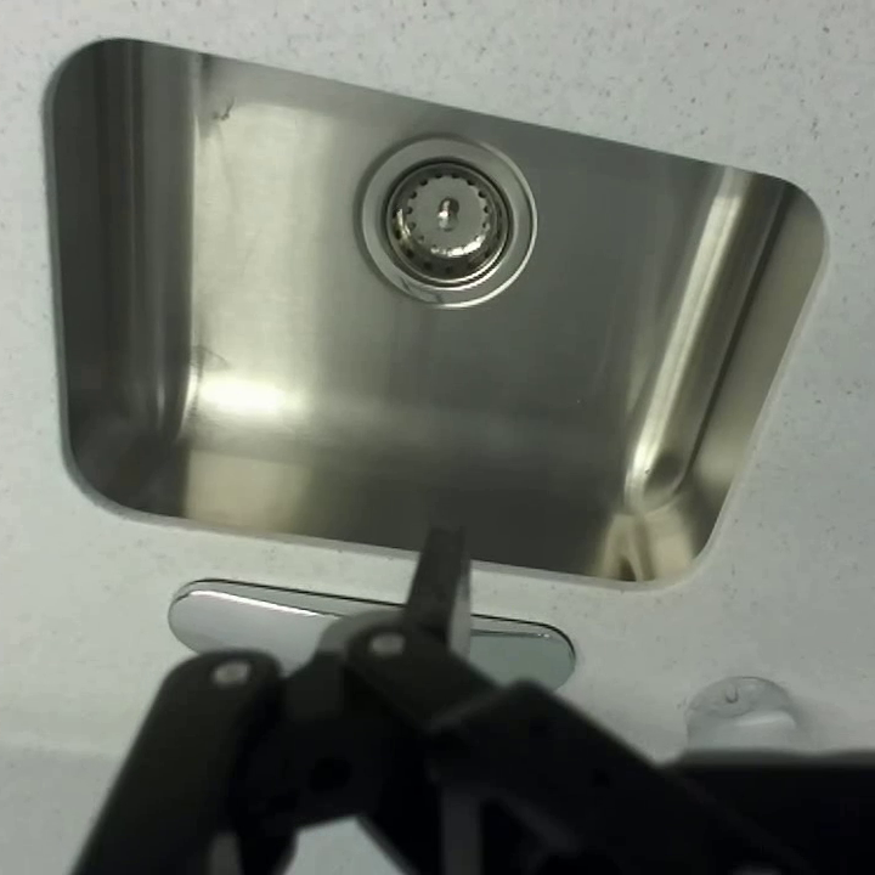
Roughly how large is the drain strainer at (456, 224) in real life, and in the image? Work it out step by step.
Actual size ≈ 11.6 cm
Edges: (364, 201), (531, 243)
Apparent size = √((531 - 364)² + (243 - 201)²) = 172 px
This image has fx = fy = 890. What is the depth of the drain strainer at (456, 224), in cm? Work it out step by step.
Distance = focal length × actual size / apparent size = 890 × 11.6 / 172 = 60.0 cm
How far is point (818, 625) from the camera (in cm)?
58.5
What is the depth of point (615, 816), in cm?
7.9
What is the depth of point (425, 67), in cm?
40.0
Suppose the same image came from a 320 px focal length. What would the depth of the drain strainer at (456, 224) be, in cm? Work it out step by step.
Distance = focal length × actual size / apparent size = 320 × 11.6 / 172 = 21.6 cm
